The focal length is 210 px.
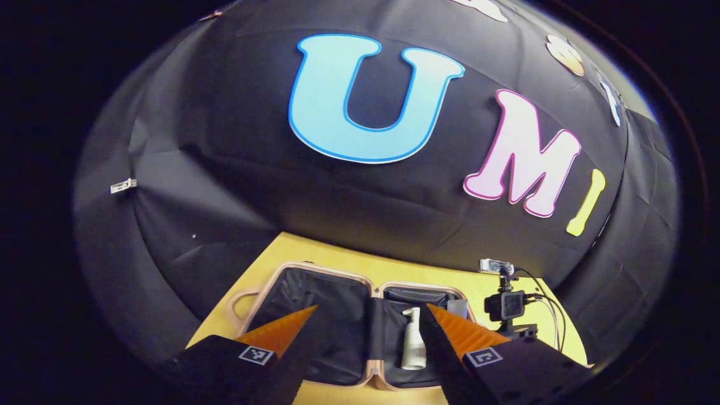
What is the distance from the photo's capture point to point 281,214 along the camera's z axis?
547 mm

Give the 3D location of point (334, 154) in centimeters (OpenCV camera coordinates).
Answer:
(-5.0, -10.5, 38.7)

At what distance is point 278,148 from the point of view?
393 millimetres

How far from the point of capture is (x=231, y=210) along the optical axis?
1.706ft

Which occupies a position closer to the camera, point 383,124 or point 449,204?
point 383,124

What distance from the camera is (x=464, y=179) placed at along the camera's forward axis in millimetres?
408

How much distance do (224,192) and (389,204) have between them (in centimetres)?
44.7

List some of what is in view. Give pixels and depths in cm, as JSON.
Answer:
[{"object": "stand", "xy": [506, 301], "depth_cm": 22.2}, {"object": "white pump bottle", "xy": [412, 341], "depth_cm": 30.6}, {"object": "pink suitcase", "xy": [316, 273], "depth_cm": 44.5}]

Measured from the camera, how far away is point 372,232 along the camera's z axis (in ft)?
1.782

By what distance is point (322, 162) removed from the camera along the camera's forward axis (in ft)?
1.339

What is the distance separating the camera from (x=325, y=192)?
462 mm

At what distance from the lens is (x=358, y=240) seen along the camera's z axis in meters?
0.578

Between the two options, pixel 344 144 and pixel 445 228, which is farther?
pixel 445 228

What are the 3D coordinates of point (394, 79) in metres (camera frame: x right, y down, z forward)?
(0.055, -0.259, 0.309)

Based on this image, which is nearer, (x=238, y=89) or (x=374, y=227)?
(x=238, y=89)

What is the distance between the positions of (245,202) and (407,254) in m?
0.510

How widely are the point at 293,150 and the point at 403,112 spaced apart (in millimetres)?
230

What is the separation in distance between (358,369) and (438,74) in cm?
62.0
